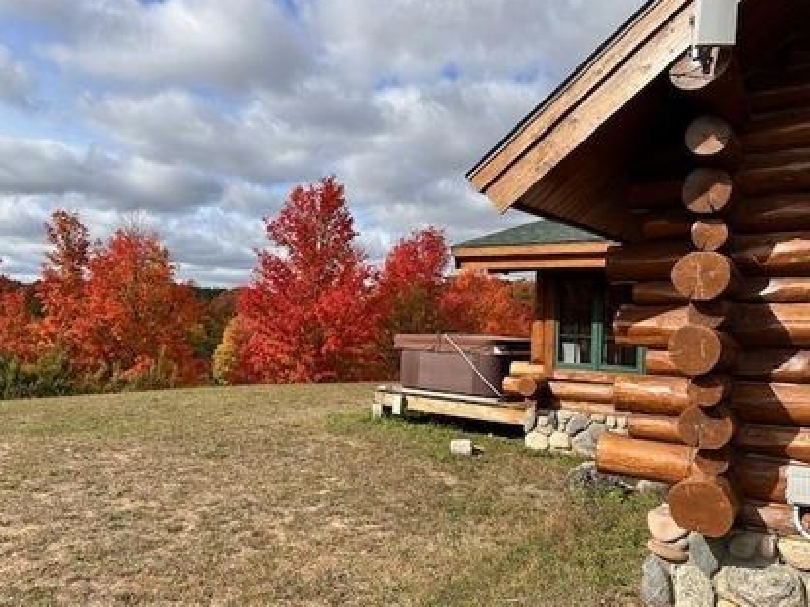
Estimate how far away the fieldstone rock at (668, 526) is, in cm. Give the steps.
Opposite edges: (651, 509), (674, 541)
Physical size ≈ 26.9 cm
Apparent size = √((674 − 651)² + (541 − 509)²) = 39 px
Focal length ≈ 710 px
Depth = focal length × physical size ÷ apparent size = 710 × 26.9 ÷ 39 = 489.7 cm
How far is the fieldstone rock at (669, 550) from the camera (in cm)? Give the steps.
Opposite edges: (646, 548), (688, 550)
Physical size ≈ 28.3 cm
Apparent size = √((688 − 646)² + (550 − 548)²) = 42 px
Depth = focal length × physical size ÷ apparent size = 710 × 28.3 ÷ 42 = 478.4 cm
